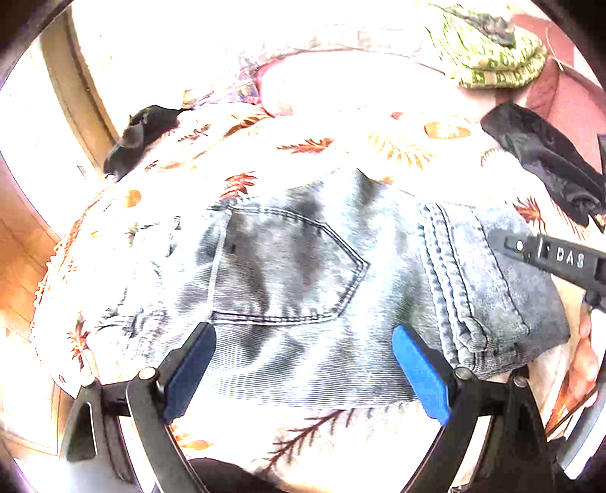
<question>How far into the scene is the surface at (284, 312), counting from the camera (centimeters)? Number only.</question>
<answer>17</answer>
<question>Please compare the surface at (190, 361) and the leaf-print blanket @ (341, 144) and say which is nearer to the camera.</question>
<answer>surface at (190, 361)</answer>
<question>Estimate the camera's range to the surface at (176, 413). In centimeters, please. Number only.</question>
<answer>6</answer>
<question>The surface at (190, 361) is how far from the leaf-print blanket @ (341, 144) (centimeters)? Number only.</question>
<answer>40</answer>
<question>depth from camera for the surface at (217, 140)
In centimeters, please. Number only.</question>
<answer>45</answer>
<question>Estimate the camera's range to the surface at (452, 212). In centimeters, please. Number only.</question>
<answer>21</answer>
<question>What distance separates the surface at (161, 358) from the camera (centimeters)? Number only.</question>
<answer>14</answer>
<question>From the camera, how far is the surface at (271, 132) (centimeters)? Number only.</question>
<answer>46</answer>
